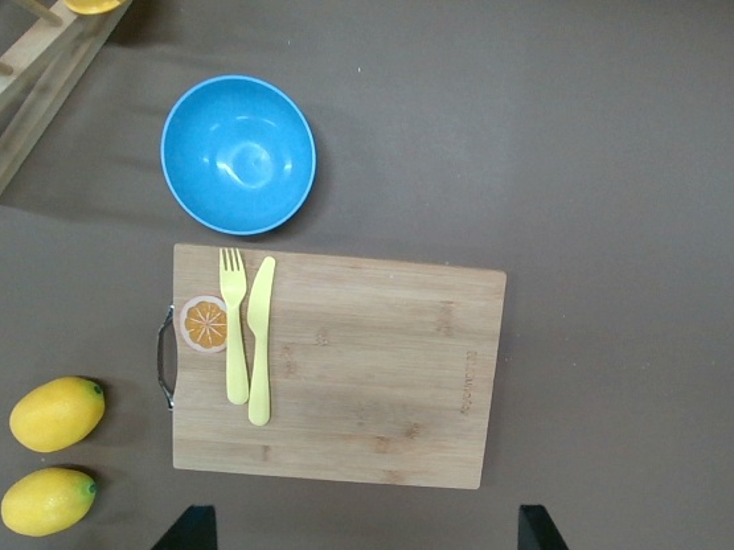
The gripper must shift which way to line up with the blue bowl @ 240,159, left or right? left
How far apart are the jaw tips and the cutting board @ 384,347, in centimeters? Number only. 36
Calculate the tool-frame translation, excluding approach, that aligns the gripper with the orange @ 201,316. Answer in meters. 0.19 left, 0.04 up
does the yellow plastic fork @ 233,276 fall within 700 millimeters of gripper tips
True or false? true
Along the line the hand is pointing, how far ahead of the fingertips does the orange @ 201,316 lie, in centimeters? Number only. 35
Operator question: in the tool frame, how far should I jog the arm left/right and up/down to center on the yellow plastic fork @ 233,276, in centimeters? 15 left, 8 up
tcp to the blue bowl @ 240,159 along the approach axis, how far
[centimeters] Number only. 34
